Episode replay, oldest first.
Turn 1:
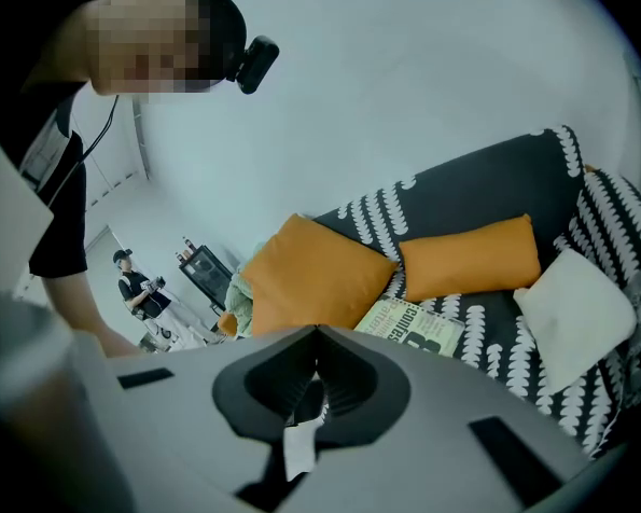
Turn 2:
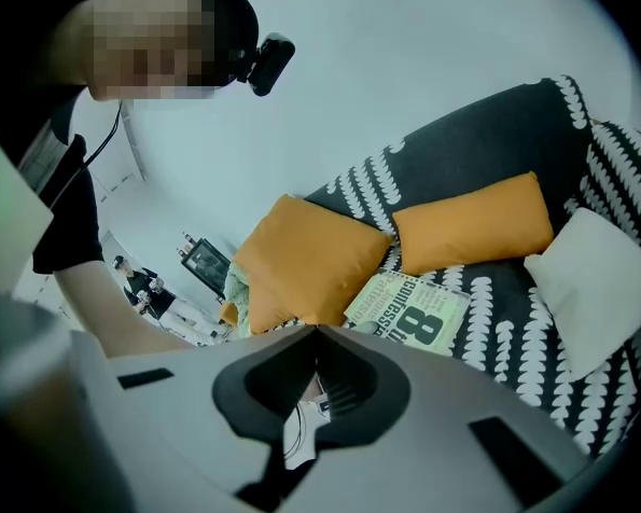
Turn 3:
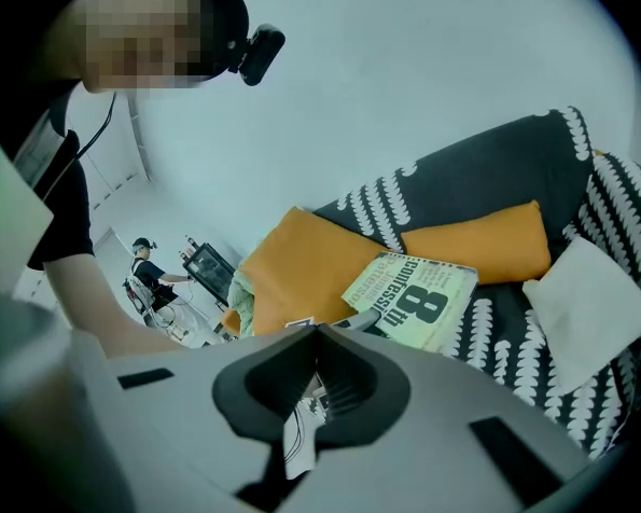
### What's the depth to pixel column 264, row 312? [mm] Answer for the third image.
655 mm from the camera.

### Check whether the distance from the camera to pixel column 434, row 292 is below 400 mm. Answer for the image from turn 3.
Yes.

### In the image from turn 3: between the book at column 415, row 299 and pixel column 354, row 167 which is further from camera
That would be pixel column 354, row 167.

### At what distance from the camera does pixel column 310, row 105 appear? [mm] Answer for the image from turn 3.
It's 395 mm away.

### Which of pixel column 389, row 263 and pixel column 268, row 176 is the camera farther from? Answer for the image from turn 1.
That would be pixel column 268, row 176.

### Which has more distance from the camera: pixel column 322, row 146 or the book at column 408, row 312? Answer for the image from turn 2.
Pixel column 322, row 146 sits farther back.

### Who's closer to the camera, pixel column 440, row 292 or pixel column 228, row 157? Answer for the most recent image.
pixel column 440, row 292

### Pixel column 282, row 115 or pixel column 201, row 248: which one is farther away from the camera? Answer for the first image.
Pixel column 201, row 248, I'd say.

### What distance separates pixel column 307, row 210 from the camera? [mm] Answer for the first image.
Pixel column 307, row 210 sits about 757 mm away.

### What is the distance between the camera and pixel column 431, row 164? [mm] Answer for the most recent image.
339 mm from the camera.

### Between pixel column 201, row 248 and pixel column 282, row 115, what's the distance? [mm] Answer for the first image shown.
~1618 mm

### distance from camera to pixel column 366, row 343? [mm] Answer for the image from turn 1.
It's roughly 87 mm from the lens.

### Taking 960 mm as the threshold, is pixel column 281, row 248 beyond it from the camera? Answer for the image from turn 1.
No.

